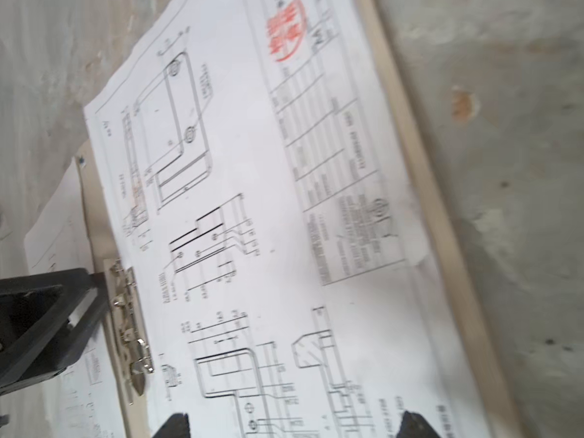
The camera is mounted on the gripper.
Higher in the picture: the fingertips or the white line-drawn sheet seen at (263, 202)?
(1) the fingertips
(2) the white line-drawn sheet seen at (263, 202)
2
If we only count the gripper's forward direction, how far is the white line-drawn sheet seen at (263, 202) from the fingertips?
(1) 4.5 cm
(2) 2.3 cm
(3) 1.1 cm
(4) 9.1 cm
4
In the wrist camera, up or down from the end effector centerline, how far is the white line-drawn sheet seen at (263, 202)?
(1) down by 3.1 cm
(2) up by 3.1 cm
2
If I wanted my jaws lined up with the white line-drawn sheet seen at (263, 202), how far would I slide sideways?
Left by 1.4 cm.
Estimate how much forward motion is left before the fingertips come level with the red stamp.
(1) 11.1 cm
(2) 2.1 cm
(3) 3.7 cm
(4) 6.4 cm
1
